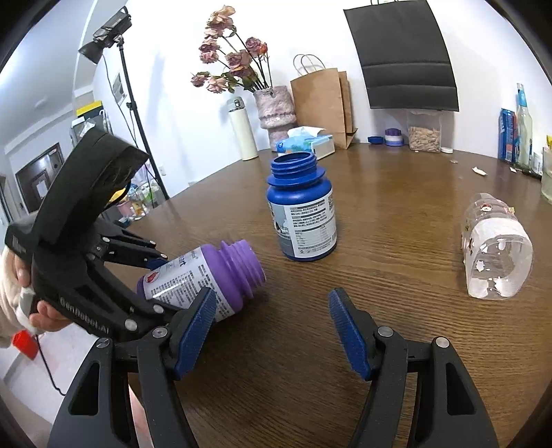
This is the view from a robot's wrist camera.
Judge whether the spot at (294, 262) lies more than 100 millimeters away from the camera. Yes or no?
Yes.
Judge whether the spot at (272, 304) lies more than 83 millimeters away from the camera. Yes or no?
Yes.
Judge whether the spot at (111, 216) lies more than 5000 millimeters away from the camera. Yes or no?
No.
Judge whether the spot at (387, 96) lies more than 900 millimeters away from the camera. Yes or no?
No.
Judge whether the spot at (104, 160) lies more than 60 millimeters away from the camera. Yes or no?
Yes.
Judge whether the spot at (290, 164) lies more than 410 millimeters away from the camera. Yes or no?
No.
